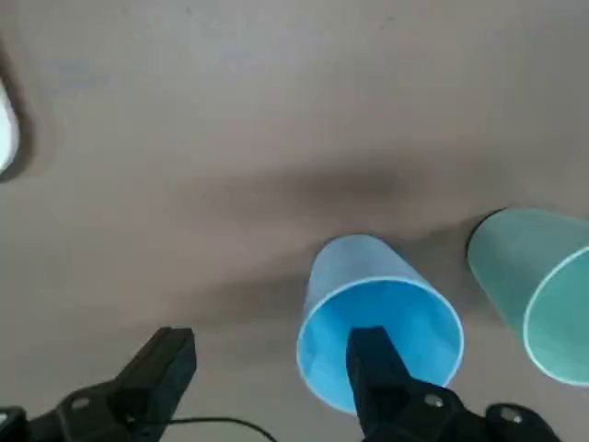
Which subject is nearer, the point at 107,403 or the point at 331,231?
the point at 107,403

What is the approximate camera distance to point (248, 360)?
264 millimetres

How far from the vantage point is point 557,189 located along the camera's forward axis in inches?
8.81

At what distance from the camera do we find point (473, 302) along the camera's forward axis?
250 millimetres

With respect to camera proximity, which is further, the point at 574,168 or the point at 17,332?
the point at 17,332

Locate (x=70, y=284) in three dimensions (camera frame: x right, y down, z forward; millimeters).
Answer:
(-157, 42, 244)

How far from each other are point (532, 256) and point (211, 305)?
0.20 metres

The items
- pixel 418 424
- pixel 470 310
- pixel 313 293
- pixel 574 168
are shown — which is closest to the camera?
pixel 418 424

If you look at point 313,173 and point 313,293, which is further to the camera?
point 313,173

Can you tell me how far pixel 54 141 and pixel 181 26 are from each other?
0.340 feet

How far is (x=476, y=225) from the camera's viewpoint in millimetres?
232

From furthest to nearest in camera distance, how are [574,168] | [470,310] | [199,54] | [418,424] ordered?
[470,310]
[574,168]
[199,54]
[418,424]

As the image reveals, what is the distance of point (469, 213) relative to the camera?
229mm

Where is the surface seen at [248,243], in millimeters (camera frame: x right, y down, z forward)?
(-32, 12, 235)

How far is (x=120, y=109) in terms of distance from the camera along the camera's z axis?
20.7 cm

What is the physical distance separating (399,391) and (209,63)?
188 mm

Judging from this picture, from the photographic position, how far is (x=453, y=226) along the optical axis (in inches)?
9.12

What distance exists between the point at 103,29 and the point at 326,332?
0.21 m

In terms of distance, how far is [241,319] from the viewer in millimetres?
253

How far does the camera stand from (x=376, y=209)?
0.23m

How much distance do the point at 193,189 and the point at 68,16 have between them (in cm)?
11.3

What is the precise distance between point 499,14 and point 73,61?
238 mm

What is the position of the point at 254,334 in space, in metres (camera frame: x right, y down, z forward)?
(-0.031, 0.079, 0.257)
